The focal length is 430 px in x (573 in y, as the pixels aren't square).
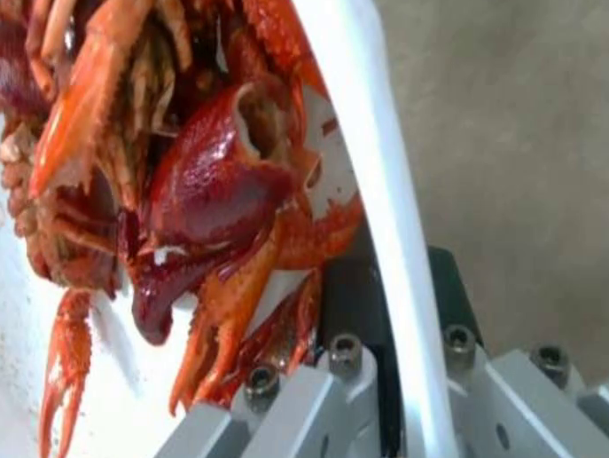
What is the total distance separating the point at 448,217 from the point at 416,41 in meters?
0.280

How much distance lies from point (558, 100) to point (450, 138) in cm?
20.2

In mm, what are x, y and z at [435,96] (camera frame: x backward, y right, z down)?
(-820, 258, -193)

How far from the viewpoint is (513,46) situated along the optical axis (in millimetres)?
708

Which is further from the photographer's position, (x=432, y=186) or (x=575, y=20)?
(x=432, y=186)

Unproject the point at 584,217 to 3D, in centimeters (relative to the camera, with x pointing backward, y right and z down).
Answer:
(-72.1, 49.7, -1.4)

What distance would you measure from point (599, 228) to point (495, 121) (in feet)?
0.751

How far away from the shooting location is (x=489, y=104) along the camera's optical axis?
765 millimetres

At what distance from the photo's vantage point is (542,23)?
2.199 ft

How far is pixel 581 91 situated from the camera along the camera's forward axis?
667 millimetres

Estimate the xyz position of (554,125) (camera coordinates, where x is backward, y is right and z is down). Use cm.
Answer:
(-70.7, 43.4, -13.4)

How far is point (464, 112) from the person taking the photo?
2.616 feet

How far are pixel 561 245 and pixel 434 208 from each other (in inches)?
9.78

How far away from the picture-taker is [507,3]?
691mm

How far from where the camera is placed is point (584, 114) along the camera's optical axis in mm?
673

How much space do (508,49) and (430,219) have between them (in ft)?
1.005

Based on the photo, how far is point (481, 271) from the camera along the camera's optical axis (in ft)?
2.877

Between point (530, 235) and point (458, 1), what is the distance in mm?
355

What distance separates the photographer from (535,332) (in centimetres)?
84.4
